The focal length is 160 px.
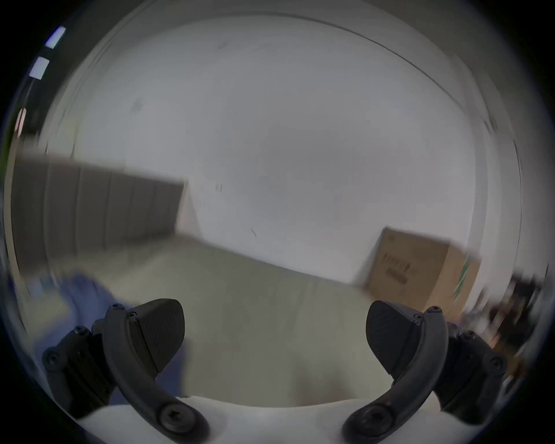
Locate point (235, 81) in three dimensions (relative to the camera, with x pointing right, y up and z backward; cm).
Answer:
(-35.7, 118.9, -102.1)

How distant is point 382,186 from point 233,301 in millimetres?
1203

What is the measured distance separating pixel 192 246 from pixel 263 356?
877 mm

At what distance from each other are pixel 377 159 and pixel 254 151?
90.8cm

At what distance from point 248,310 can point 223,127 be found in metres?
1.202

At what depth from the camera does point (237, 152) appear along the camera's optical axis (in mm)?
1081

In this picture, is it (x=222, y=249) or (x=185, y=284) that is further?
(x=222, y=249)

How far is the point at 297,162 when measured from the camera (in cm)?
106.6

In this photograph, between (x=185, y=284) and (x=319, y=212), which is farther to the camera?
(x=319, y=212)

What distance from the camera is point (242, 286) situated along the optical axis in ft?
2.288

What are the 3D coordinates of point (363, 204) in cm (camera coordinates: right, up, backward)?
(61.2, 12.9, -106.5)

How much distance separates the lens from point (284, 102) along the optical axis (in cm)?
102.6

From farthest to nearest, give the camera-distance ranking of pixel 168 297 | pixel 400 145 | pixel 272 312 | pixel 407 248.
pixel 400 145, pixel 407 248, pixel 272 312, pixel 168 297

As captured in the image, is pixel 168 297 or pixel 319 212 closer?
pixel 168 297

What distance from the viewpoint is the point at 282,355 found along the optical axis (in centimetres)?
35.7

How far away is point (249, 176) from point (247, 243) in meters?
0.469

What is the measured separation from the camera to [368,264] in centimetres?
110.0

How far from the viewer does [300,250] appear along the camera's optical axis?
1.116 m

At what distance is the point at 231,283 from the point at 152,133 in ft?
4.993

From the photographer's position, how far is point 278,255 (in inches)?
44.37

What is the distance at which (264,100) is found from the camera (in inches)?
40.58

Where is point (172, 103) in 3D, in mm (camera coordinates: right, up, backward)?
(-985, 1118, -1055)

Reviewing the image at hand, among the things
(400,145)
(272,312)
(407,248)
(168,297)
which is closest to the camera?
(168,297)
